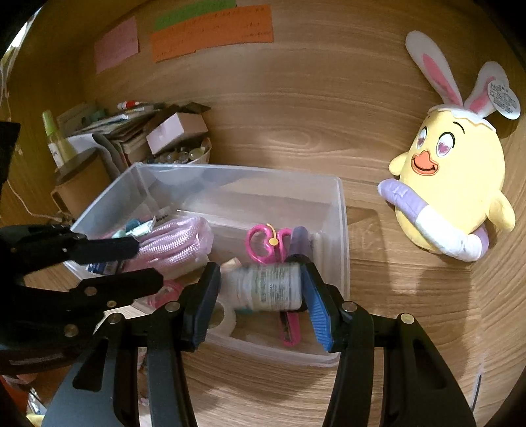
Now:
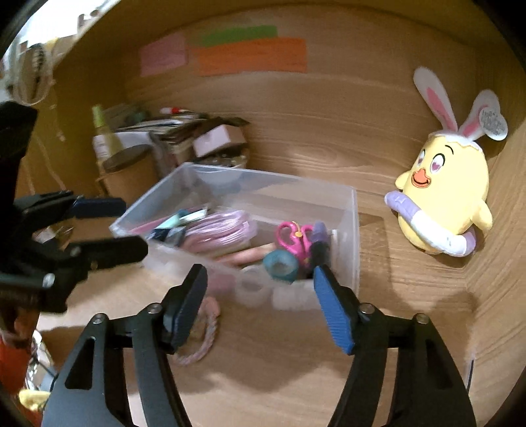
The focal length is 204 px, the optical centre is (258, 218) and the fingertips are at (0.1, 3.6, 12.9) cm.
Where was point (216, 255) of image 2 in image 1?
[169, 278]
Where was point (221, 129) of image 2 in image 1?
[175, 119]
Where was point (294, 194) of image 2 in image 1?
[267, 189]
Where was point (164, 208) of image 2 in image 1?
[118, 219]
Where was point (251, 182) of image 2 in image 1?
[214, 178]
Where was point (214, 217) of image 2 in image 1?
[165, 229]
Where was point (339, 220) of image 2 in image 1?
[323, 217]
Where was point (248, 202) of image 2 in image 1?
[212, 202]
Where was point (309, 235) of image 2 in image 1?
[286, 243]
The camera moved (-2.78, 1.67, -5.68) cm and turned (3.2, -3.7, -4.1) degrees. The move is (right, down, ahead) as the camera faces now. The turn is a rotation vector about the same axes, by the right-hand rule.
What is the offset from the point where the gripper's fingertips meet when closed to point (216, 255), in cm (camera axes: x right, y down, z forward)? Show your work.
In image 1: (169, 278)
Lens distortion: too large to triangulate
Estimated depth ≈ 23.3 cm
Right of the camera ≈ -5.0 cm
Down from the camera ≈ 4.3 cm
Offset = (right, down, depth) − fingertips = (-5.0, 4.3, 23.3) − (0.1, 3.6, 12.9) = (-5.1, 0.7, 10.4) cm
Between the fingers? no
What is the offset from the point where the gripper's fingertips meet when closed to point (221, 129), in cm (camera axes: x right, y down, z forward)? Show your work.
In image 1: (175, 119)
Lens distortion: too large to triangulate
Estimated depth ≈ 31.4 cm
Right of the camera ≈ -6.3 cm
Down from the camera ≈ -14.9 cm
Offset = (right, down, depth) − fingertips = (-6.3, -14.9, 31.4) − (0.1, 3.6, 12.9) = (-6.4, -18.5, 18.5) cm
Between the fingers? no
